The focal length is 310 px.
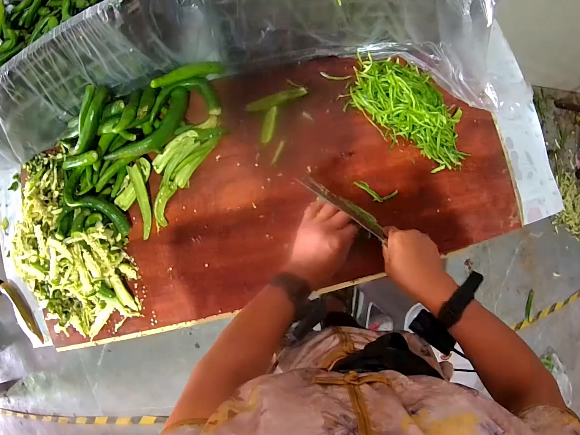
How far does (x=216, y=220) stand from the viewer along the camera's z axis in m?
0.483

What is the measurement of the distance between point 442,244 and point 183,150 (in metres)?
0.463

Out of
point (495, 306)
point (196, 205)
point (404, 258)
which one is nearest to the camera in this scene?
point (404, 258)

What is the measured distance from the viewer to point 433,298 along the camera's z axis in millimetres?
341

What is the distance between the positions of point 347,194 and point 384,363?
0.886 feet

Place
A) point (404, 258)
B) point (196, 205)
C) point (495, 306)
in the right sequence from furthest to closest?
1. point (495, 306)
2. point (196, 205)
3. point (404, 258)

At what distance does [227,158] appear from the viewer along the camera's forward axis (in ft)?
1.618

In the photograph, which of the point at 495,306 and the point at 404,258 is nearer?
the point at 404,258

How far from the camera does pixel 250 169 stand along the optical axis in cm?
49.1

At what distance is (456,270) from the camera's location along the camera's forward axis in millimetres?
1242

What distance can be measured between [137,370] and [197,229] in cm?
104.8

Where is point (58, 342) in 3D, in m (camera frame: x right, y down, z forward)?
(-0.464, 0.228, 0.449)

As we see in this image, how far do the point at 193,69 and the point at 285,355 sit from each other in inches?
18.67

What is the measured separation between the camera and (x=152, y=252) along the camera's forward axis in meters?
0.473

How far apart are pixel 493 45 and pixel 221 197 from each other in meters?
0.702

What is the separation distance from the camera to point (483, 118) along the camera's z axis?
0.520 meters

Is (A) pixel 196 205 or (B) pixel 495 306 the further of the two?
(B) pixel 495 306

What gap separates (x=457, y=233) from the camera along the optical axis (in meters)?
0.502

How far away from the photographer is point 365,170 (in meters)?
0.503

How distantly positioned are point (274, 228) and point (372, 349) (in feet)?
0.769

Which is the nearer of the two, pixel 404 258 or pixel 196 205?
pixel 404 258

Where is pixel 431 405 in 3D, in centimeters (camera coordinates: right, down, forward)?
(11.5, 14.9, 19.8)

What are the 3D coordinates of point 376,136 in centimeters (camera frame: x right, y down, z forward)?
(14.7, -14.1, 50.6)
